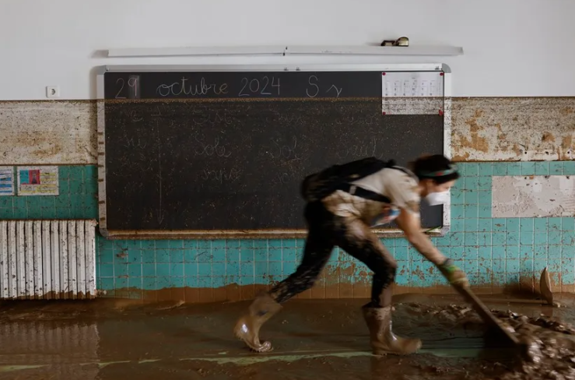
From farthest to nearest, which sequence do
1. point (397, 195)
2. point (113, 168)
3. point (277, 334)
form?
point (113, 168) → point (277, 334) → point (397, 195)

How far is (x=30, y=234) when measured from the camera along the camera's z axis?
3.68 metres

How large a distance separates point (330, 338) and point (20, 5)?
11.6 ft

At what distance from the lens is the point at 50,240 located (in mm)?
3682

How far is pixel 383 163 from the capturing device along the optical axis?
2522 millimetres

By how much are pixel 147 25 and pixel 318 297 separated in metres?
2.65

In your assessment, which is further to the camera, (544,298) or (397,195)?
(544,298)

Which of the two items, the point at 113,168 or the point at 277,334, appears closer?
the point at 277,334

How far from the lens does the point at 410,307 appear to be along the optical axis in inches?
139

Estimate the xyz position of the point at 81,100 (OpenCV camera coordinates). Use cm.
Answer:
(-168, -73, 376)

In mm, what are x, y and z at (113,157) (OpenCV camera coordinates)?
(-1414, -262, 3741)

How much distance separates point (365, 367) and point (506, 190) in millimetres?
2210

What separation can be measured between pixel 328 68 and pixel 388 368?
7.64ft

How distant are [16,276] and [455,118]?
150 inches

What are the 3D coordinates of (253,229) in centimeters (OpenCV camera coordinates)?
(-28, 32, 380)

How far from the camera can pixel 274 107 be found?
376cm

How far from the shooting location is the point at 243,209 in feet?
12.4

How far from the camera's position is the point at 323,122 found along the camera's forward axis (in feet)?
12.4

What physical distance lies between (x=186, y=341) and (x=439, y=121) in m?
2.58

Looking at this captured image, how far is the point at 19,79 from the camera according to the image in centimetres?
376

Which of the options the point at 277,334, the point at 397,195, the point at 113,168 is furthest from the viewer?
the point at 113,168

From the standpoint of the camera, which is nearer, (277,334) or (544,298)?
(277,334)

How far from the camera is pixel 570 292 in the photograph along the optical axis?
13.0 ft
